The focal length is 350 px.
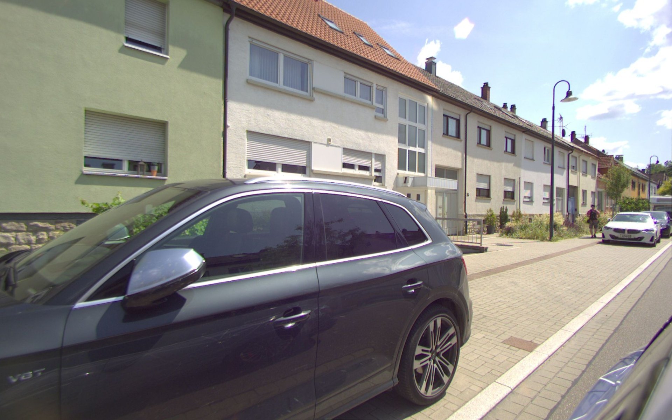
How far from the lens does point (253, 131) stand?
10.5m

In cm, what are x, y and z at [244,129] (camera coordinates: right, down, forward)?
(-257, -216, 1022)

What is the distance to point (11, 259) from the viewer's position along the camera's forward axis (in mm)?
1931

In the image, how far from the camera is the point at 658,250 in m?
12.7

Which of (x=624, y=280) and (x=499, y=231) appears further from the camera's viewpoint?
(x=499, y=231)

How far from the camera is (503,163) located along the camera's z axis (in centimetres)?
2174

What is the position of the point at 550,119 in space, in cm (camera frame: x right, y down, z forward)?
(2404, -917, 3821)

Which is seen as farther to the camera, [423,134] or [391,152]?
[423,134]

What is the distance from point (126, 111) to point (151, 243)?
21.7 feet

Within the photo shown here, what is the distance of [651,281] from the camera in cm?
720

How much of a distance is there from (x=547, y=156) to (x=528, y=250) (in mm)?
19175

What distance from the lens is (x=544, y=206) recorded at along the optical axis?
26.5 metres

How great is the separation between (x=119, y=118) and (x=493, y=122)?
64.1 feet

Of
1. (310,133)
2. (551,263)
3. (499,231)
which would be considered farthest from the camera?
(499,231)

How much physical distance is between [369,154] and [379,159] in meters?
0.62

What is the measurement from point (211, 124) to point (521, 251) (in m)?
10.4

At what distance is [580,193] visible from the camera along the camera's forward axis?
107 ft

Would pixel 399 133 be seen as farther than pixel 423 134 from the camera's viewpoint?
No

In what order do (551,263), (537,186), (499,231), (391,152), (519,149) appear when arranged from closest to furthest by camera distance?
(551,263) → (391,152) → (499,231) → (519,149) → (537,186)

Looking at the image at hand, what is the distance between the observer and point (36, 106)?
23.1 ft

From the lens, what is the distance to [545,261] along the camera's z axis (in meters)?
9.41

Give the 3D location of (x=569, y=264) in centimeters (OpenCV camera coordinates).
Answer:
(617, 146, 899)

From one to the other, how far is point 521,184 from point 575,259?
15.1 metres
